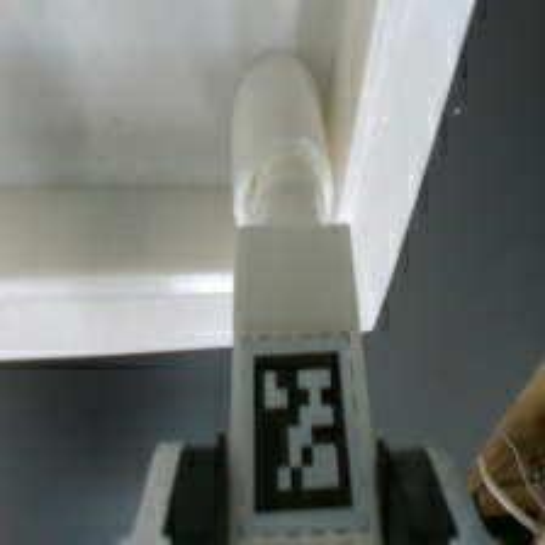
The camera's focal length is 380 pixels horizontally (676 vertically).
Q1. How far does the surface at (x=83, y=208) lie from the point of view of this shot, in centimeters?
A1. approx. 14.0 cm

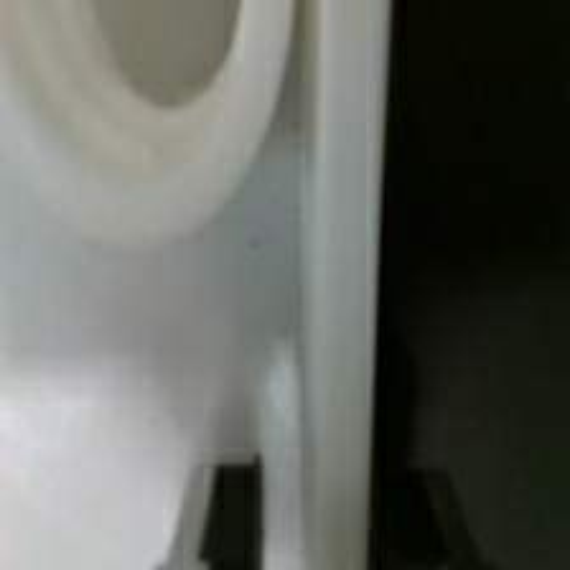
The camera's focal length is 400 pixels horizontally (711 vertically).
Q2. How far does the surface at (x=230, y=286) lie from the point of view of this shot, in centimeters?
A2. approx. 8.2 cm

